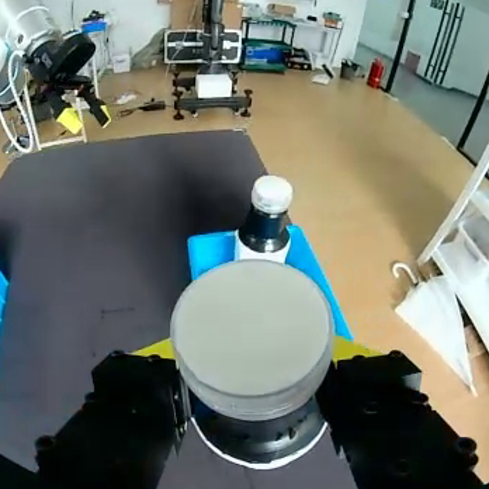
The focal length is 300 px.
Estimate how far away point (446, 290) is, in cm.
127.8
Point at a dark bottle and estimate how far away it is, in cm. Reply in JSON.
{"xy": [263, 238], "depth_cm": 32.1}
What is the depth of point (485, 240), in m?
1.169
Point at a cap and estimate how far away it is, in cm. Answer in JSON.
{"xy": [273, 191], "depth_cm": 29.3}
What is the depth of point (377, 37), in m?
3.616
